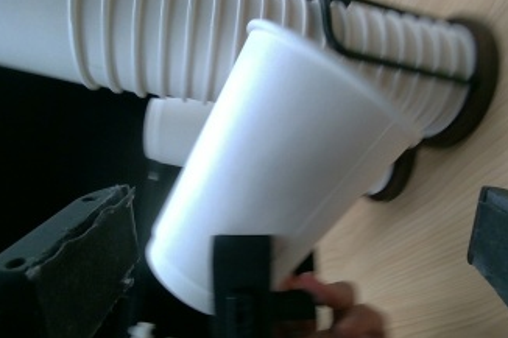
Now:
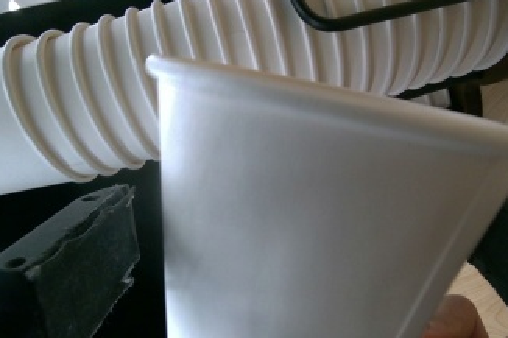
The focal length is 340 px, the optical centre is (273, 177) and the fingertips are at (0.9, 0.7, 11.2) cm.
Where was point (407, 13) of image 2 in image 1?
[394, 68]
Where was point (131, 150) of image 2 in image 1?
[149, 81]
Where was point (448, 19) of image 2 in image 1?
[417, 87]
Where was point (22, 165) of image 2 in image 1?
[50, 51]
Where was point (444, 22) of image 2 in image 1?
[415, 88]
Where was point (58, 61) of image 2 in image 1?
out of view
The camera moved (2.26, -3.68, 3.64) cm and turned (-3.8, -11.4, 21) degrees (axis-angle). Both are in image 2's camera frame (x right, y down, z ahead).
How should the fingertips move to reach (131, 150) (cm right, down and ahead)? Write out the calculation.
In image 1: (149, 81)
Lens distortion: small
With the camera's turn undone = (149, 81) rotated by (3.8, 11.4, -21) degrees = (190, 100)
Disparity in x = 190 - 131 = 59 px
Pixels from centre = 190 - 273 = -83 px
Depth = (focal length × move right - pixels from centre × move ahead) / disparity = (340 × 2.26 - (-83) × 3.64) / 59 = (768.4 - (-302.12)) / 59 = 1070.52 / 59 = 18.1 cm
Right of the camera = (x - centre x) × depth / focal length = (131 - 273) × 18.1 / 340 = -7.6 cm
Down from the camera = (y - centre y) × depth / focal length = (150 - 177) × 18.1 / 340 = -1.4 cm
Offset = (right, down, depth) - fingertips = (-7.6, -1.4, 18.1) - (0.9, 0.7, 11.2) = (-8.5, -2.1, 6.9) cm
If I closed now, would that point be between the fingertips? no
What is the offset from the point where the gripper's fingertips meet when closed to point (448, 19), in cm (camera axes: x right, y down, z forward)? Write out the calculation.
In image 1: (417, 87)
Lens distortion: small
With the camera's turn undone = (417, 87) rotated by (3.8, 11.4, -21) degrees = (455, -13)
Disparity in y = -13 - 19 = -32 px
Pixels from centre = -13 - 177 = -190 px
Depth = (focal length × move down - pixels from centre × move ahead) / disparity = (340 × (-3.68) - (-190) × 3.64) / (-32) = (-1251.2 - (-691.6)) / (-32) = -559.6 / (-32) = 17.5 cm
Right of the camera = (x - centre x) × depth / focal length = (448 - 273) × 17.5 / 340 = 9.0 cm
Down from the camera = (y - centre y) × depth / focal length = (19 - 177) × 17.5 / 340 = -8.1 cm
Offset = (right, down, depth) - fingertips = (9.0, -8.1, 17.5) - (0.9, 0.7, 11.2) = (8.1, -8.8, 6.3) cm
If I closed now, would that point be between the fingertips? no
